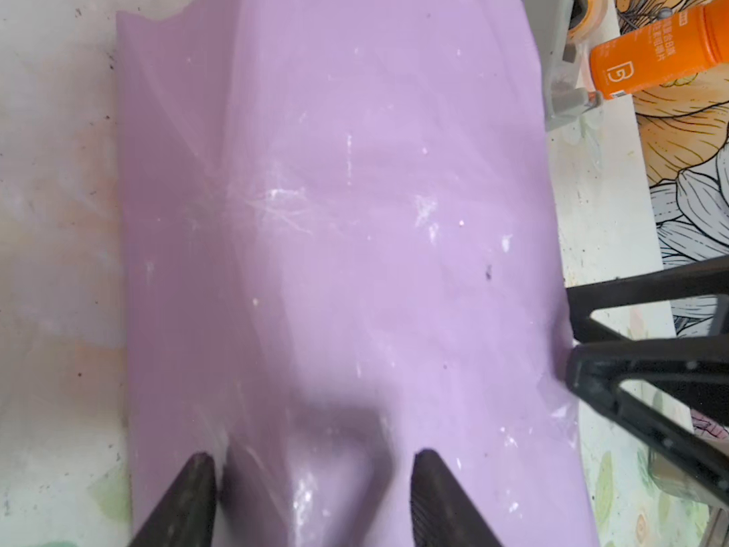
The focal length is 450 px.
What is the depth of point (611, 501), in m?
0.348
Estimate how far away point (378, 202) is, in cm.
11.0
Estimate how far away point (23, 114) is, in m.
0.134
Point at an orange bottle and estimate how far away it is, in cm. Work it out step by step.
Pixel: (700, 39)
Edges: (659, 20), (679, 78)
Span in the image = sqrt((679 - 659)**2 + (78 - 20)**2) = 61 px
Real span ~ 5.2 cm
Depth = focal length * real span / span in the image = 450 * 5.2 / 61 = 38.4 cm
